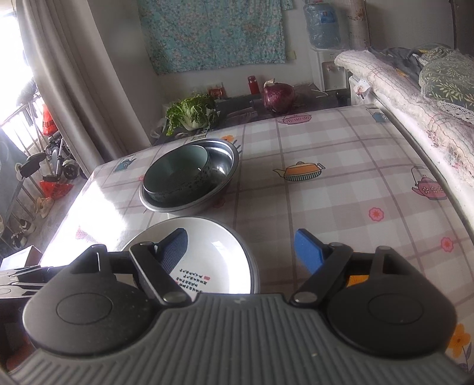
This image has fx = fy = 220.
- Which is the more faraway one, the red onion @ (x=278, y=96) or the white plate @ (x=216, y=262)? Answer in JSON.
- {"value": "red onion"}
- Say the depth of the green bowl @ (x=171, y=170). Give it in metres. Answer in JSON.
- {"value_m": 0.365}
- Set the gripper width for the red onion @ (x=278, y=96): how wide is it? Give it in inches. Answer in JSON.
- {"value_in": 3.6}
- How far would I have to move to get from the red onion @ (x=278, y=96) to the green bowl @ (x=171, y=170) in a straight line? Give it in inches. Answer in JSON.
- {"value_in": 14.1}
